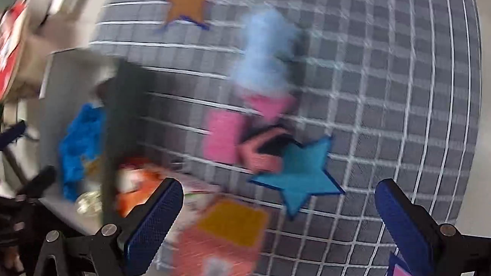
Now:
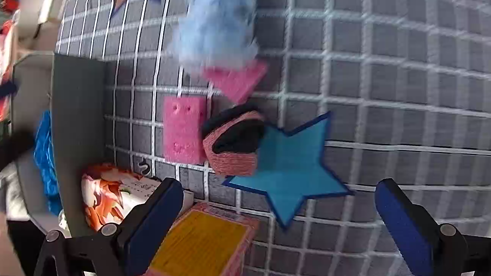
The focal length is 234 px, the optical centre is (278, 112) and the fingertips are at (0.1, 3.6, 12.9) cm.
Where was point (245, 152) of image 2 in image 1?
[276, 156]
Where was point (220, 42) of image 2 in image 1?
[268, 78]
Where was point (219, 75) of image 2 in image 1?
[259, 100]
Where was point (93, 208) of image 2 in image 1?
[128, 194]
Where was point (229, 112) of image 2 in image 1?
[265, 127]
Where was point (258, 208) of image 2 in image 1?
[272, 201]
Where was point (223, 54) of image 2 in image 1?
[270, 88]
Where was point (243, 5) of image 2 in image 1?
[282, 52]
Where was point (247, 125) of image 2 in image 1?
[279, 136]
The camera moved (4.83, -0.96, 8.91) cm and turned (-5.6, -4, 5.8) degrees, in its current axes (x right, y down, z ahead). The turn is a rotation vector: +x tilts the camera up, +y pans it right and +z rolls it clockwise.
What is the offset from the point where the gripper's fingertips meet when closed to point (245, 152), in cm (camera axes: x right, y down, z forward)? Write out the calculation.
Same point in image 1: (276, 156)
Lens distortion: small
Without the rotation = (276, 156) rotated by (5.6, 4, -5.8) degrees = (296, 132)
Shift in x = 296 - 245 = 51 px
Pixels from centre = 296 - 278 = 18 px
Depth = (focal length × move right - pixels from centre × move ahead) / shift = (234 × 4.83 - 18 × 8.91) / 51 = (1130.22 - 160.38) / 51 = 969.84 / 51 = 19.0 cm
Right of the camera = (x - centre x) × depth / focal length = (245 - 278) × 19.0 / 234 = -2.7 cm
Down from the camera = (y - centre y) × depth / focal length = (152 - 112) × 19.0 / 234 = 3.2 cm
From the fingertips = (right, down, depth) - fingertips = (-2.7, 3.2, 19.0) - (0.1, 3.6, 12.9) = (-2.8, -0.4, 6.1) cm
Between the fingers? no
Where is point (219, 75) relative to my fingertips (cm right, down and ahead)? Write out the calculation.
Same point in image 1: (259, 100)
Lens distortion: small
Without the rotation = (259, 100) rotated by (5.6, 4, -5.8) degrees = (273, 78)
Shift in x = 273 - 219 = 54 px
Pixels from centre = 273 - 278 = -5 px
Depth = (focal length × move right - pixels from centre × move ahead) / shift = (234 × 4.83 - (-5) × 8.91) / 54 = (1130.22 - (-44.55)) / 54 = 1174.77 / 54 = 21.8 cm
Right of the camera ≈ -5.6 cm
Down from the camera ≈ -3.6 cm
From the fingertips = (right, down, depth) - fingertips = (-5.6, -3.6, 21.8) - (0.1, 3.6, 12.9) = (-5.7, -7.2, 8.9) cm
Between the fingers? no
